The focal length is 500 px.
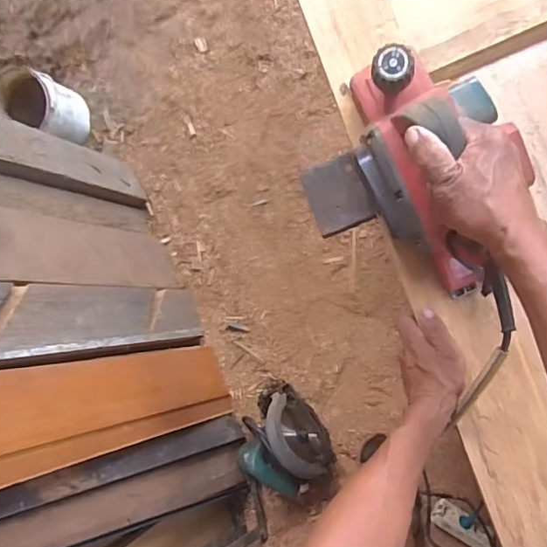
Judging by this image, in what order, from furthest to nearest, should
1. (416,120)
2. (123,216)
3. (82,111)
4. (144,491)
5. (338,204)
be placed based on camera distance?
1. (82,111)
2. (123,216)
3. (144,491)
4. (338,204)
5. (416,120)

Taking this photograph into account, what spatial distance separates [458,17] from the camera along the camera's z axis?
0.585 meters

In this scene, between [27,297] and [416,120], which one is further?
[27,297]

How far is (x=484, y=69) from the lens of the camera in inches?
23.28

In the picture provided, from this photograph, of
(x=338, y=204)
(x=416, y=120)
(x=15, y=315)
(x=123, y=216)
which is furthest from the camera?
(x=123, y=216)

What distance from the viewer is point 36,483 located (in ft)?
2.721

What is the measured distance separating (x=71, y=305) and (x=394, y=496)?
2.528 ft

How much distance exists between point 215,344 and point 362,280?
16.71 inches

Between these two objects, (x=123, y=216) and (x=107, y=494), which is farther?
(x=123, y=216)

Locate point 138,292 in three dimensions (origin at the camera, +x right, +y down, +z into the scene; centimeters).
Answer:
(-29.3, 4.8, 114.5)

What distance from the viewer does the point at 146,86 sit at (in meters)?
1.504

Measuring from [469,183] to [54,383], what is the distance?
752mm

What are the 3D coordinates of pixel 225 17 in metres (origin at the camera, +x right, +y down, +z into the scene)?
(-0.118, -0.676, 1.481)

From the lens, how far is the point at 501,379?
1.788 ft

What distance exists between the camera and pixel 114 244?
124.8 centimetres

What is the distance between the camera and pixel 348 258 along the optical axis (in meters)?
1.323

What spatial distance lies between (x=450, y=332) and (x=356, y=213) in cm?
18.8

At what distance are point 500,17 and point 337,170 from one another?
241 millimetres

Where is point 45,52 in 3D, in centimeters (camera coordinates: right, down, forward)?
(-64.3, -61.8, 162.3)

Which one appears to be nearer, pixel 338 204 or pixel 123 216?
pixel 338 204

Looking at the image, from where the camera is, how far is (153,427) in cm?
105.4

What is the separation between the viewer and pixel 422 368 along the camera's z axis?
0.539 meters

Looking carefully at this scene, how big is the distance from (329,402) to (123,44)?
114.3 cm
